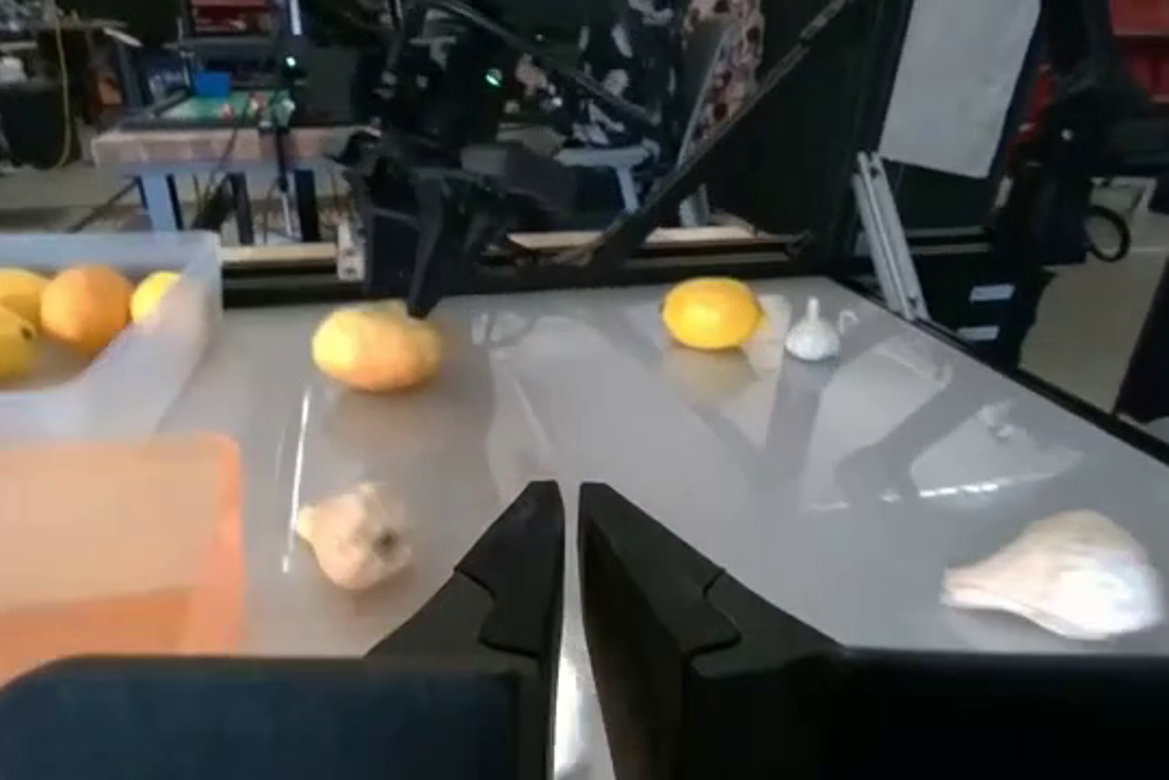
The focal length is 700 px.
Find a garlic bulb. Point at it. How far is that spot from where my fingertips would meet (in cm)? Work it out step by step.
Where the fingertips would meet: pixel (576, 518), depth ≈ 11.0 cm
Garlic bulb: pixel (356, 534), depth ≈ 26.4 cm
Ahead = object depth − fingertip depth = 26.4 − 11.0 = 15.4 cm
Right of the fingertips ≈ -6.8 cm
Down from the fingertips ≈ 3.3 cm
Distance = √(ahead² + right² + down²) = √(15.4² + (-6.8)² + 3.3²) = 17.2 cm
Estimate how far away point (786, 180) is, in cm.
61.6
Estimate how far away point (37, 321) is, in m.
0.469
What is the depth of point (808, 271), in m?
0.632
